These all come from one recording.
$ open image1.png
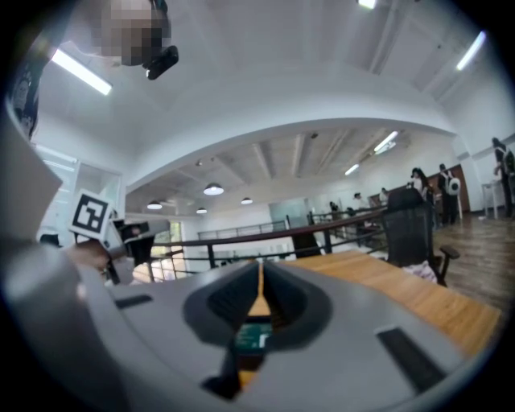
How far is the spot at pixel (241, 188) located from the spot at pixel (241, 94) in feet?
17.2 feet
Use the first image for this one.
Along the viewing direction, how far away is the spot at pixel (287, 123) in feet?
4.1 feet
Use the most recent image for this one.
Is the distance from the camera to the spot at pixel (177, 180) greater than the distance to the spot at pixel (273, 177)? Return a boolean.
false
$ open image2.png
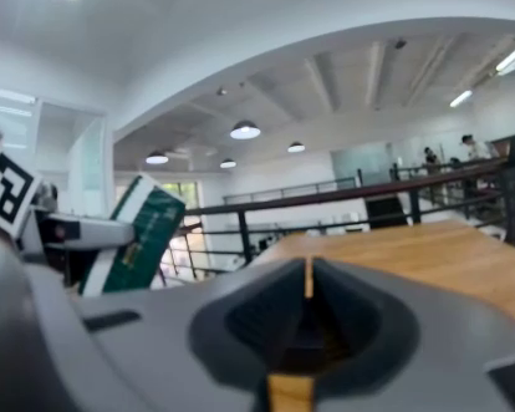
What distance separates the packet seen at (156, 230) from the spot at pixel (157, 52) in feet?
9.4 feet
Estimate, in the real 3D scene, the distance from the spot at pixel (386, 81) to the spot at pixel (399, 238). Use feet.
17.1 feet
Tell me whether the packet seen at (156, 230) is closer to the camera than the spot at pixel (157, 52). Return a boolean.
true
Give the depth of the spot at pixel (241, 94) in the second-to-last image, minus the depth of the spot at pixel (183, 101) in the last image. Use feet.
-1.3 feet
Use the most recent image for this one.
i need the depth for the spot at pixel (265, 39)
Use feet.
3.9 feet
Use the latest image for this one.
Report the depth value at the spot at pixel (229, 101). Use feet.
15.6 feet
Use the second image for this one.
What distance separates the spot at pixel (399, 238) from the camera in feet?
2.3 feet
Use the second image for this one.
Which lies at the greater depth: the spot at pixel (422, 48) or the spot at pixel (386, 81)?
the spot at pixel (386, 81)
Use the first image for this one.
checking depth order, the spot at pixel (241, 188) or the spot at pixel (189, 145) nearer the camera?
the spot at pixel (189, 145)
